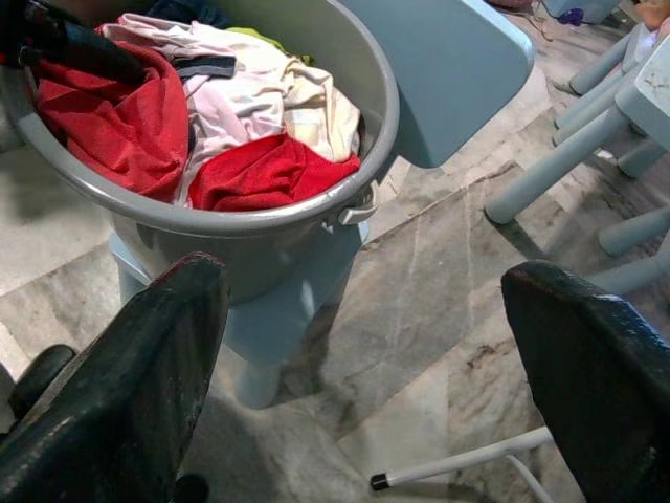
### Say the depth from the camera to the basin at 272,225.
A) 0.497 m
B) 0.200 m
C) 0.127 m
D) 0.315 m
D

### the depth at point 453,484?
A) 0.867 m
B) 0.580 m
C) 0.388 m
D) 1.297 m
A

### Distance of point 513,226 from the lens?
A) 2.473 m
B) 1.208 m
B

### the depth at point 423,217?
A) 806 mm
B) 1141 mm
B

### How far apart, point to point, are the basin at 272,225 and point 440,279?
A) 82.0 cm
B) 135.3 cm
A

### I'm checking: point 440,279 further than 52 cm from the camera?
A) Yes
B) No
A

